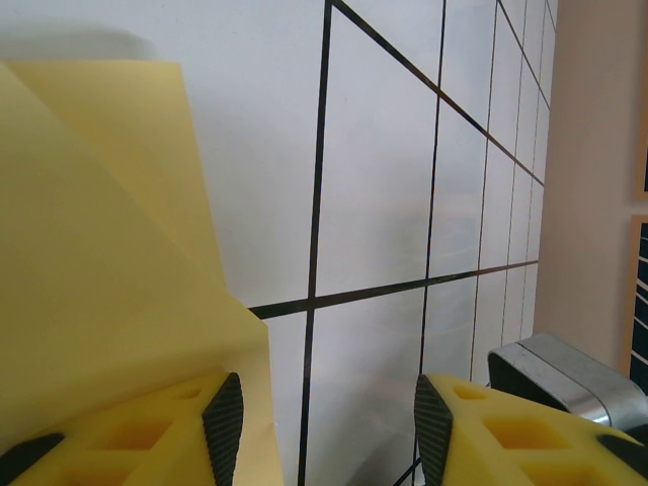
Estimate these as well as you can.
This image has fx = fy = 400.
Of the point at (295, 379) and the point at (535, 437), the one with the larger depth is the point at (295, 379).
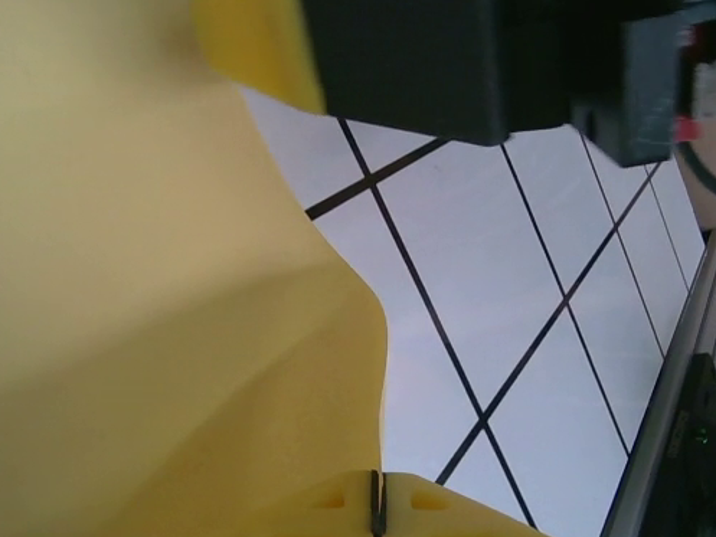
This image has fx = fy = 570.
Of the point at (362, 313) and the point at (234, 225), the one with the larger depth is the point at (362, 313).
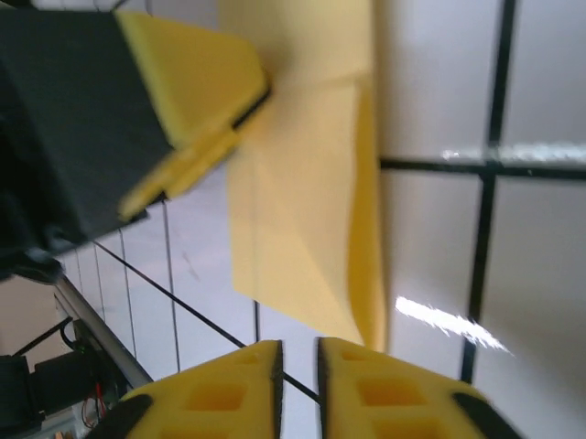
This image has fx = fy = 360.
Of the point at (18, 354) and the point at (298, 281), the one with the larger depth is the point at (18, 354).
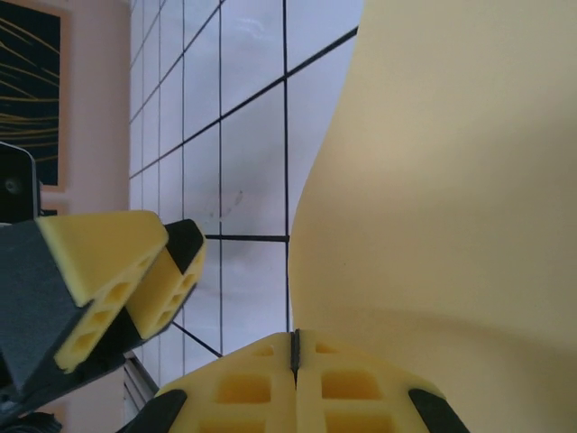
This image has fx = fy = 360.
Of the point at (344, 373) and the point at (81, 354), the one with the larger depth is the point at (81, 354).
